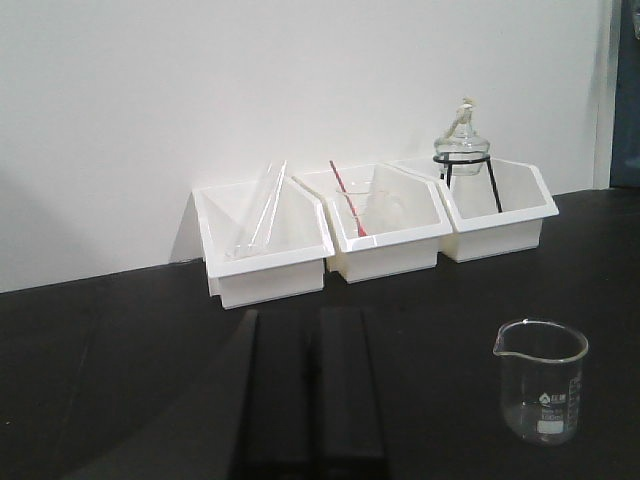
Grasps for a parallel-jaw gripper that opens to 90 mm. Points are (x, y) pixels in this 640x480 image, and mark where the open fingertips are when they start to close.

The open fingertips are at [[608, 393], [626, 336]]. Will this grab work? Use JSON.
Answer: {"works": false, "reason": "slips"}

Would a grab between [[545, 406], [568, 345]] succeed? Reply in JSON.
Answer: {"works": true}

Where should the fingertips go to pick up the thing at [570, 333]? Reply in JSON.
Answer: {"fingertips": [[487, 350], [593, 363]]}

